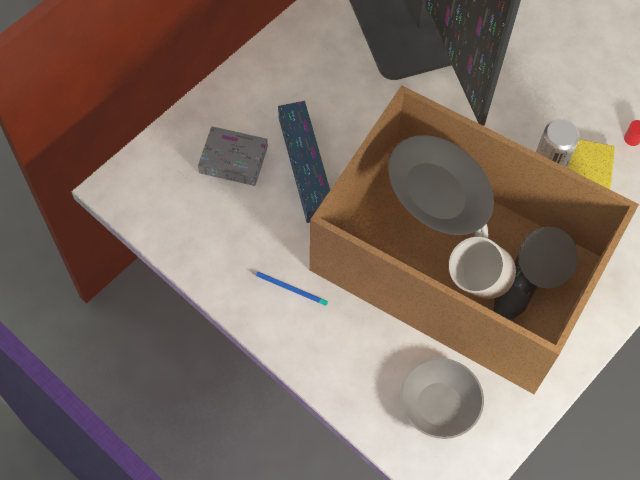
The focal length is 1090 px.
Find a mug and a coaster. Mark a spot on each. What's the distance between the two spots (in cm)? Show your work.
Mug: at (482, 266), depth ≈ 160.9 cm
Coaster: at (548, 257), depth ≈ 160.3 cm
Offset in the image plane ≈ 9.7 cm
Depth offset = 160.9 - 160.3 = 0.6 cm
Distance = √(offset in the image plane² + depth offset²) = √(9.7² + 0.6²) = 9.7 cm
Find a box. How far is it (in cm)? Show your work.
Position in the image: (233, 156)
Opposite edges: (203, 149), (262, 162)
Span in pixels = √((262 - 203)² + (162 - 149)²) = 60 px
Real span ≈ 9.5 cm
Depth = focal length · real span / span in pixels = 1090 · 9.5 / 60 = 172.6 cm
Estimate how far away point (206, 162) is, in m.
1.71
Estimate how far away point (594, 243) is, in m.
1.65
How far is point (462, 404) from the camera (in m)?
1.57
